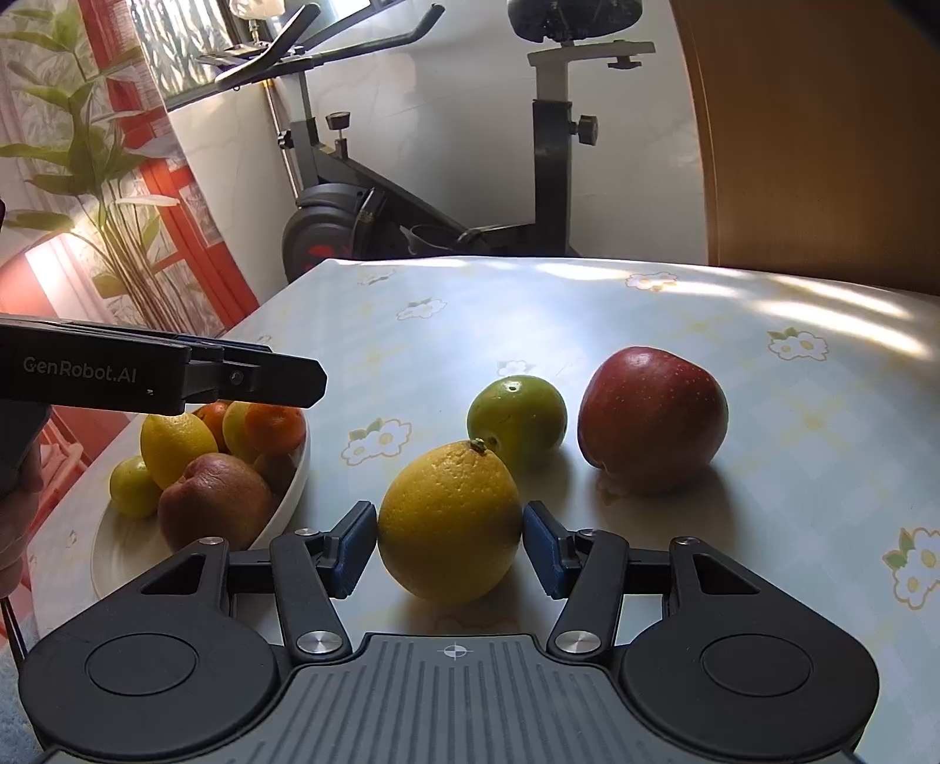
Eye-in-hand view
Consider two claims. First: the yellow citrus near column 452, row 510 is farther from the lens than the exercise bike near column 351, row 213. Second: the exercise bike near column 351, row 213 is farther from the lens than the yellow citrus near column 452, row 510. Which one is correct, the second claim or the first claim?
the second claim
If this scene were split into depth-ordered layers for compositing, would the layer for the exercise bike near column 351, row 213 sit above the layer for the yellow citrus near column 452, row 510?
no
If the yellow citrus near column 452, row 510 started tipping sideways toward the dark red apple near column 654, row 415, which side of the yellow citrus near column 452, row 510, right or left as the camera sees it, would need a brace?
right
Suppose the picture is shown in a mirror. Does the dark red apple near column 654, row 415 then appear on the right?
no
